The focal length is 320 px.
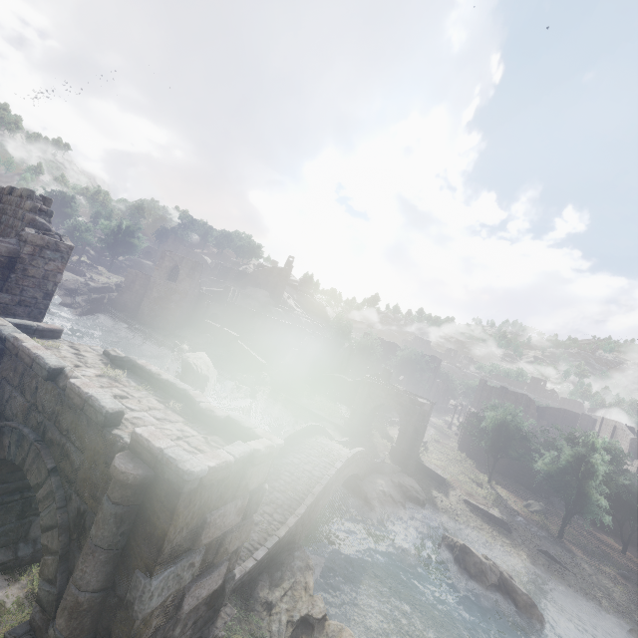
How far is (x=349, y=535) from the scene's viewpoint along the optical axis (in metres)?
20.3

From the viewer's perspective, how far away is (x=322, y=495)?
667 inches

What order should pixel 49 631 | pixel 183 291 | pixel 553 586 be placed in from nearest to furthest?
pixel 49 631, pixel 553 586, pixel 183 291

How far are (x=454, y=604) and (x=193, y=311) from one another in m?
46.7

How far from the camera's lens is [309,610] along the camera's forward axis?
11.7m

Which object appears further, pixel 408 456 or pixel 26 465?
pixel 408 456

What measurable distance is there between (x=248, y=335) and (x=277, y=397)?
2635cm

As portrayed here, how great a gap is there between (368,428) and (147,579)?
33213 mm

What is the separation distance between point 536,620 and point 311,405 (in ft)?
82.5

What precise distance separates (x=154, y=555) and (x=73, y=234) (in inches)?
3421

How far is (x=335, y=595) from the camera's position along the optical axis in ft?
48.9

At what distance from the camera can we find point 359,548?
19422 mm

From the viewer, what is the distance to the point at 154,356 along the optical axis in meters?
39.6

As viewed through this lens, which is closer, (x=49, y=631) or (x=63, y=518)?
(x=49, y=631)

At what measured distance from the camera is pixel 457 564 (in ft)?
64.6

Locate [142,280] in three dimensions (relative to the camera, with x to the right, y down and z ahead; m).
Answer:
(-27.42, -5.95, 49.44)

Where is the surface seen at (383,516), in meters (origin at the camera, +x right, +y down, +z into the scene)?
(4.62, 14.23, 22.94)

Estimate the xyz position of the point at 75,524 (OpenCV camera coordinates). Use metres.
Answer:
(-4.02, 3.40, 5.26)

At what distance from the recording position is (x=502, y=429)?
115ft

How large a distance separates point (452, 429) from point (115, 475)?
6780 centimetres

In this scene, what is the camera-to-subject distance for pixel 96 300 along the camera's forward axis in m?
48.3

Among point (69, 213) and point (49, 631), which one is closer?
point (49, 631)

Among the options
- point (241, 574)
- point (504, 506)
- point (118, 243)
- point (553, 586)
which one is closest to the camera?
point (241, 574)
